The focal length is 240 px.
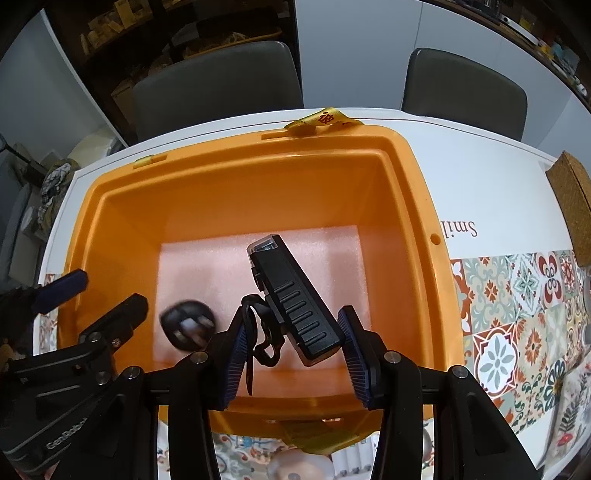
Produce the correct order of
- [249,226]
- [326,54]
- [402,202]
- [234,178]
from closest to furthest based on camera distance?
[402,202] → [234,178] → [249,226] → [326,54]

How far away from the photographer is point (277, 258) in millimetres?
121

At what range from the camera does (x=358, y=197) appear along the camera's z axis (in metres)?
0.219

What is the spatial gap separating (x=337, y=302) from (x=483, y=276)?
0.214m

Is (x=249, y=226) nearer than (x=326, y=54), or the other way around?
(x=249, y=226)

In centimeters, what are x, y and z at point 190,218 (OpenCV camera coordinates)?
(-11.2, -2.4, 23.5)

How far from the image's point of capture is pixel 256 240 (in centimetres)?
27.6

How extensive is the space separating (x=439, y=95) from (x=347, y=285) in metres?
0.425

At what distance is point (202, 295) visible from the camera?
0.841 ft

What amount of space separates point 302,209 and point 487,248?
27.5 centimetres

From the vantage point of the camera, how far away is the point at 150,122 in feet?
1.368

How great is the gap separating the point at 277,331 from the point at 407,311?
86mm

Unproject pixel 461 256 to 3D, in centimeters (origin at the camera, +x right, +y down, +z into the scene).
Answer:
(22.2, 1.9, 26.0)

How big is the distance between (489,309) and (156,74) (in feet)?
2.395

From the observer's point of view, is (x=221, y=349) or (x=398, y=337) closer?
(x=221, y=349)

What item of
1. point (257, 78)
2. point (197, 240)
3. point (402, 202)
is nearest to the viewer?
point (402, 202)

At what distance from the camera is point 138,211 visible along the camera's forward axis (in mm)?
209

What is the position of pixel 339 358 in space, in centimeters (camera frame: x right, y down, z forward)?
(4.5, 12.0, 21.7)

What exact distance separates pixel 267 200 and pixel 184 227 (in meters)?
0.109

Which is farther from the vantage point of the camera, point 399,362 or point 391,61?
point 391,61

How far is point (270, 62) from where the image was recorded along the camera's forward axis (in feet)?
1.197

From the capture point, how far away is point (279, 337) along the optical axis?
4.46 inches

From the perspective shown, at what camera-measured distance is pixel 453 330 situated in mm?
98
